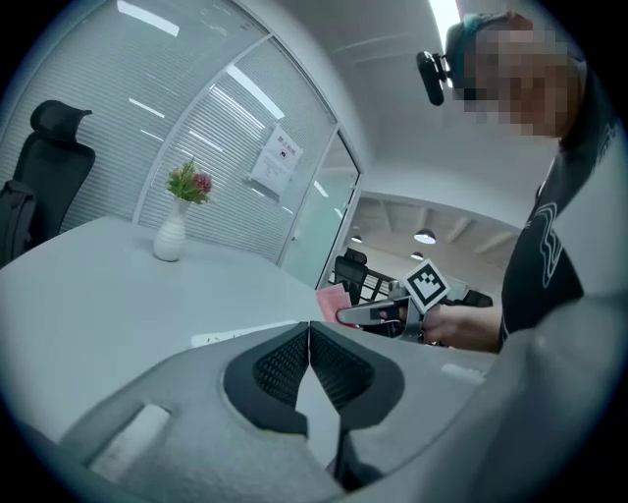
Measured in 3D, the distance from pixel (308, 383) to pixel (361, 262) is 6.3 ft.
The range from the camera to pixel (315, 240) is 6.3 ft.
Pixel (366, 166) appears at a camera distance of 7.6 ft.
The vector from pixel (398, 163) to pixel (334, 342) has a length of 10.0 ft.
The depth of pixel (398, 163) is 7.2 ft.
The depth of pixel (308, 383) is 0.6 ft.
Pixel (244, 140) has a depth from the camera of 2.7 ft.
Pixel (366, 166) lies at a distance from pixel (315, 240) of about 5.4 ft.
